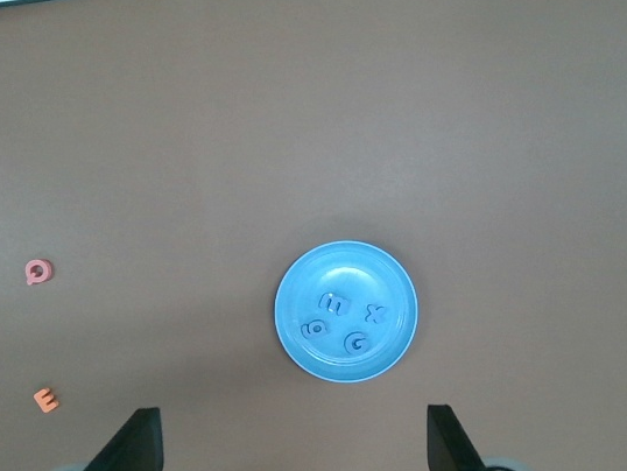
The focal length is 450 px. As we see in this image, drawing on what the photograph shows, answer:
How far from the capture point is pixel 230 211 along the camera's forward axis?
642 mm

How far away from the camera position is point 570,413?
64.2 cm

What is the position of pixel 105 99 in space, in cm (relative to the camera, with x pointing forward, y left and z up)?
(64.2, 29.1, 19.0)

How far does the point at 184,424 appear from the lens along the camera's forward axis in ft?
2.121

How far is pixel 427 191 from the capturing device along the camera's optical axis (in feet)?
2.099

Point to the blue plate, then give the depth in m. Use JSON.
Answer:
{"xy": [345, 267], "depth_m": 0.638}

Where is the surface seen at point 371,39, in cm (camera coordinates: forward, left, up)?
(63.7, -8.1, 27.5)

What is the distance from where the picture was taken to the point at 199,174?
0.642 metres

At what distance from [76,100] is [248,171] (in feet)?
0.857

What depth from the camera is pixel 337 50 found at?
638 mm

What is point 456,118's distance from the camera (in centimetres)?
63.8

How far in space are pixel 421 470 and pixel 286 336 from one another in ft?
0.935

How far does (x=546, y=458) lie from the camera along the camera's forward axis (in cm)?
64.3

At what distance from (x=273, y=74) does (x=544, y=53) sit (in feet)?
1.266

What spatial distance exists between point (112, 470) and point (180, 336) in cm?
55.6
